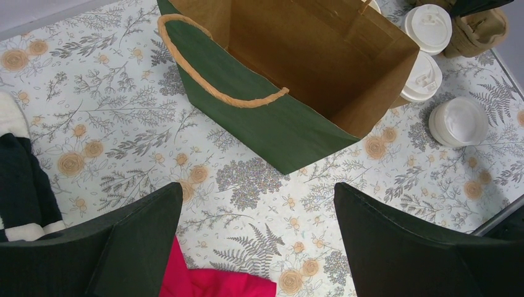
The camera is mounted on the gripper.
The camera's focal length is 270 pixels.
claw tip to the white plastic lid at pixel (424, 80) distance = 16 in
